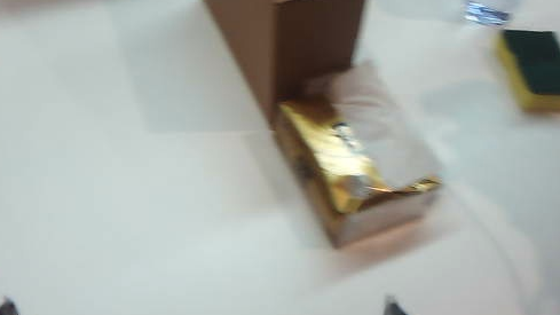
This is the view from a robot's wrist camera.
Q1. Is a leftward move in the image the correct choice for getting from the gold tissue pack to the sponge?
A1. No.

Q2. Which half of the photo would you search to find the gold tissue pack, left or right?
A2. Right.

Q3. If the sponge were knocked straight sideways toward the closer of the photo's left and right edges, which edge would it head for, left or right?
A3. Right.

